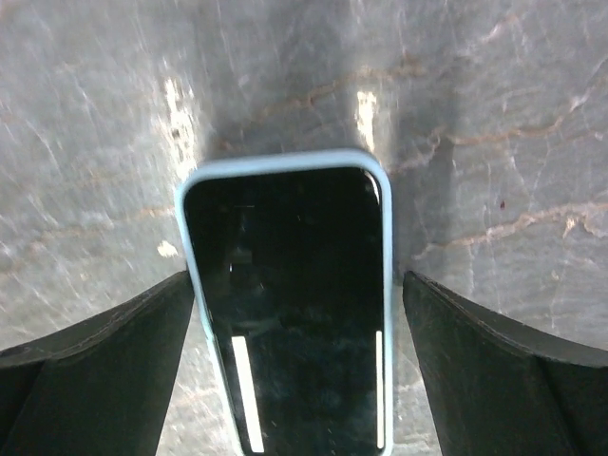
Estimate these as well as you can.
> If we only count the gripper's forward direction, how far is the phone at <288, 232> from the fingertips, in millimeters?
8
